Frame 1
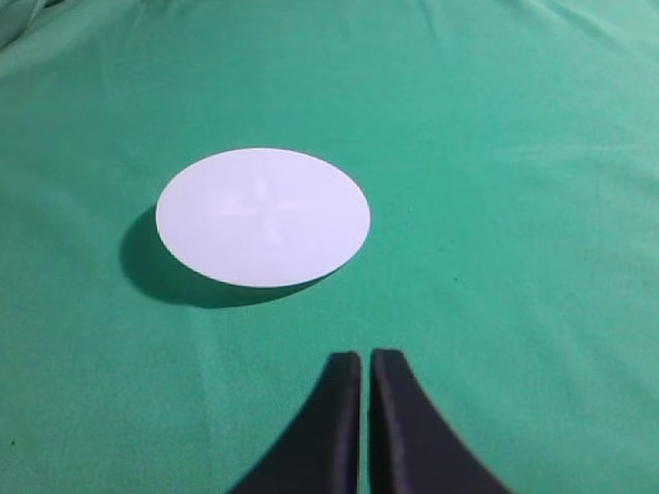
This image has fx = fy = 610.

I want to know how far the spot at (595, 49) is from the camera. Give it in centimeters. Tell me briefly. Roughly 48.8 cm from the viewpoint.
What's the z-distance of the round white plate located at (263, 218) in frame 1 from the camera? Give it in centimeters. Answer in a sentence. The camera is 34.4 cm from the round white plate located at (263, 218) in frame 1.
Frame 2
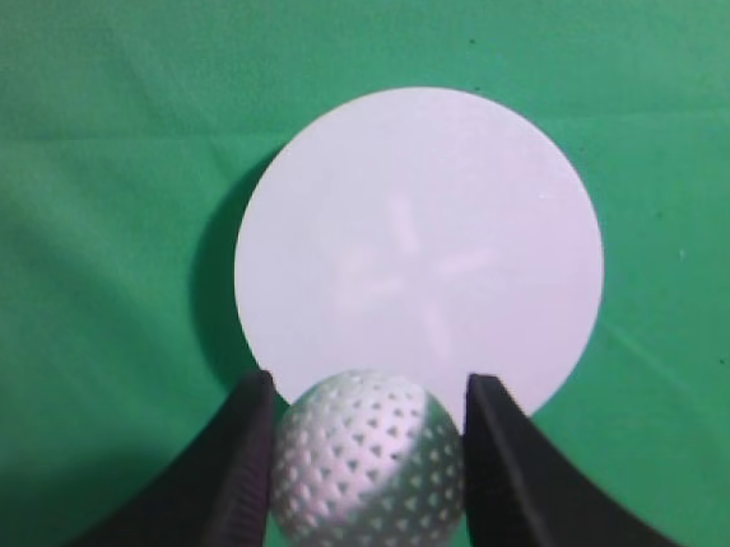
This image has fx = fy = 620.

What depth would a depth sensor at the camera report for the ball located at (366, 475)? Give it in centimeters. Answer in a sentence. The depth is 10.6 cm.
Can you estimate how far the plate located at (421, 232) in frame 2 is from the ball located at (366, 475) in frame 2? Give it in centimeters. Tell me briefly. Just about 11.3 cm.
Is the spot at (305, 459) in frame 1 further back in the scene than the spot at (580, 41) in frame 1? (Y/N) N
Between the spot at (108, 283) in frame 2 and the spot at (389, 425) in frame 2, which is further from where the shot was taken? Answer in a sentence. The spot at (108, 283) in frame 2 is deeper.
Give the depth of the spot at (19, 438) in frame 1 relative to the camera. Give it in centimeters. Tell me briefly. Roughly 25.6 cm from the viewpoint.
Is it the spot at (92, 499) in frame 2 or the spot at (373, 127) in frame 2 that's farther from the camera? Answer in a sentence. The spot at (92, 499) in frame 2 is the more distant one.
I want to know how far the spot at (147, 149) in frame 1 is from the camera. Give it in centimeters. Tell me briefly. Approximately 41.5 cm.
